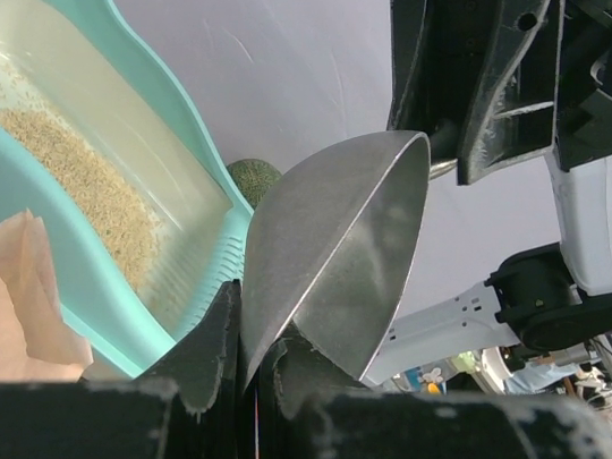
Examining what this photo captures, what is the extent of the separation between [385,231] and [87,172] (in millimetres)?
497

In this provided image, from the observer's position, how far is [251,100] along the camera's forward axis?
0.819 meters

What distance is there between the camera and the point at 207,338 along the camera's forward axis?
97mm

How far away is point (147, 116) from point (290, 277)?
0.574 metres

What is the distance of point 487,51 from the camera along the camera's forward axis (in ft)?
0.755

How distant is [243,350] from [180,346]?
1.2 centimetres

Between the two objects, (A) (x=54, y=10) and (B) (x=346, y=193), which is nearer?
(B) (x=346, y=193)

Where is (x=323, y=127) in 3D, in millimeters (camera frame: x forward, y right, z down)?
(825, 26, -170)

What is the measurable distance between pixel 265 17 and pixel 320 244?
712 mm

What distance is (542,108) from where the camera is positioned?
254 mm

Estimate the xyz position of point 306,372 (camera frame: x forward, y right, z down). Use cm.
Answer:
(8.1, 0.0, 2.4)

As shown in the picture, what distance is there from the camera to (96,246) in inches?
14.70

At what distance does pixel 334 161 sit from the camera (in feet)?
0.504

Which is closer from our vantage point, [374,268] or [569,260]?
[374,268]

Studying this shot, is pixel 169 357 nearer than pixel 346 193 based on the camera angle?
Yes

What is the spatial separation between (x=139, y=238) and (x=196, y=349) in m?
0.564

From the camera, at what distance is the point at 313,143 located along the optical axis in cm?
84.2

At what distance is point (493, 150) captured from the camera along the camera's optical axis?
239 millimetres

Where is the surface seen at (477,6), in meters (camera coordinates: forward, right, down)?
(0.253, 0.085, -0.111)

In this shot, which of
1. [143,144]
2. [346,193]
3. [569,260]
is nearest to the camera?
[346,193]

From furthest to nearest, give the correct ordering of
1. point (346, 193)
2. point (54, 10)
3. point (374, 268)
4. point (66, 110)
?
point (66, 110) → point (54, 10) → point (374, 268) → point (346, 193)

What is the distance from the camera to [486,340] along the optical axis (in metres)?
0.562

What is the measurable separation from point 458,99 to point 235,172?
53.5 centimetres
